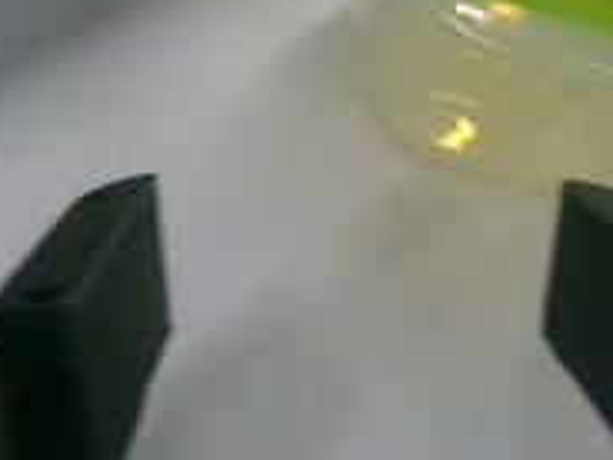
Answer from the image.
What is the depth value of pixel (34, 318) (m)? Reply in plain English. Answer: Pixel (34, 318) sits 0.072 m from the camera.
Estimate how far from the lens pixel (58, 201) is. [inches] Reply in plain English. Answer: Pixel (58, 201) lies at roughly 5.6 in from the camera.
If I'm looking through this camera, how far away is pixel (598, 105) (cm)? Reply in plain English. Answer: The range from the camera to pixel (598, 105) is 17.2 cm.
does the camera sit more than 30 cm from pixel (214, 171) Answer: No.
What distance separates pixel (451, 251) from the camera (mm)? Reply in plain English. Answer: From where the picture was taken, pixel (451, 251) is about 148 mm away.
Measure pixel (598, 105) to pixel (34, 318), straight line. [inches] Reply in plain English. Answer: A straight line from pixel (598, 105) to pixel (34, 318) would be 5.7 in long.
